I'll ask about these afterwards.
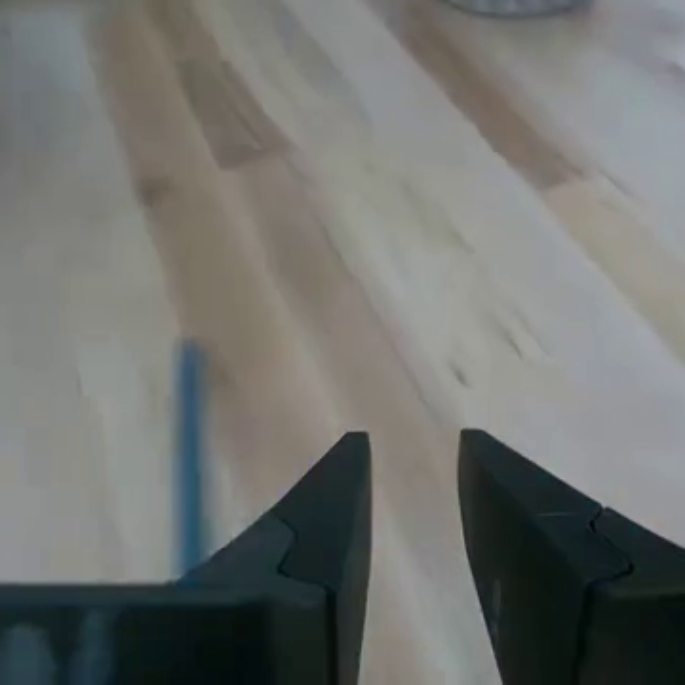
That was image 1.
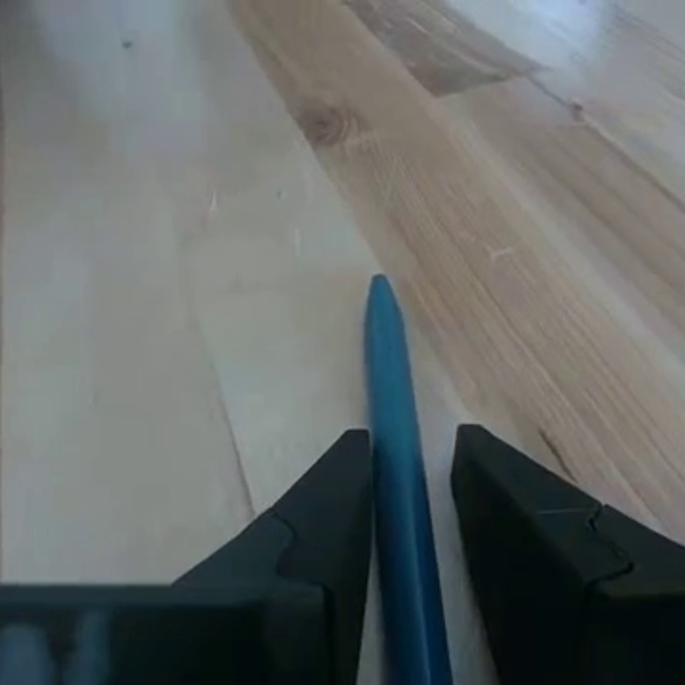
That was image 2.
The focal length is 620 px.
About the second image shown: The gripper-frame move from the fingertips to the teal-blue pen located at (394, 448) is 6 mm to the left, 16 mm up and 26 mm back.
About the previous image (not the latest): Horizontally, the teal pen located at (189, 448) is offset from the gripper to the left.
